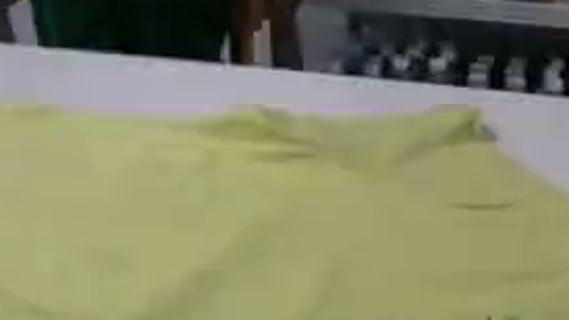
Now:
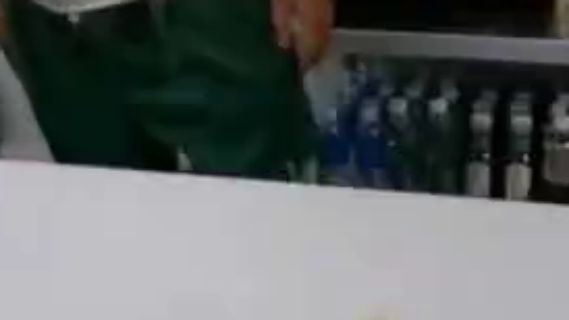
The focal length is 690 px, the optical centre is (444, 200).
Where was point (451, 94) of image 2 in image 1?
[450, 55]
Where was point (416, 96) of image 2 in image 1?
[417, 55]
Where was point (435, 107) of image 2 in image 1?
[434, 65]
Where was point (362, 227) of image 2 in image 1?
[376, 105]
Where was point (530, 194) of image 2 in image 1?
hidden
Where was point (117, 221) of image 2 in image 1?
[161, 93]
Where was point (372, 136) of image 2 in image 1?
hidden
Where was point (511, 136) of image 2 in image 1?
hidden
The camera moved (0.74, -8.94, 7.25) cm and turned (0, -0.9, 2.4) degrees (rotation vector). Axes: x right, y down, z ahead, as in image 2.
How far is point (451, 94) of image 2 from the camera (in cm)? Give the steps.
Same point in image 1: (450, 55)
Lens distortion: small
With the camera's turn undone = (450, 55) rotated by (0, 0.9, -2.4) degrees = (455, 55)
Disparity in y = 55 - 94 = -39 px
Pixels from centre = 55 - 200 = -145 px
Depth = (focal length × move down - pixels from centre × move ahead) / disparity = (690 × (-8.94) - (-145) × 7.25) / (-39) = (-6168.6 - (-1051.25)) / (-39) = -5117.35 / (-39) = 131.2 cm
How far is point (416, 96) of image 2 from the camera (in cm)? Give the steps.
Same point in image 1: (417, 55)
Lens distortion: small
With the camera's turn undone = (417, 55) rotated by (0, 0.9, -2.4) degrees = (422, 56)
Disparity in y = 56 - 96 = -40 px
Pixels from centre = 56 - 200 = -144 px
Depth = (focal length × move down - pixels from centre × move ahead) / disparity = (690 × (-8.94) - (-144) × 7.25) / (-40) = (-6168.6 - (-1044)) / (-40) = -5124.6 / (-40) = 128.1 cm
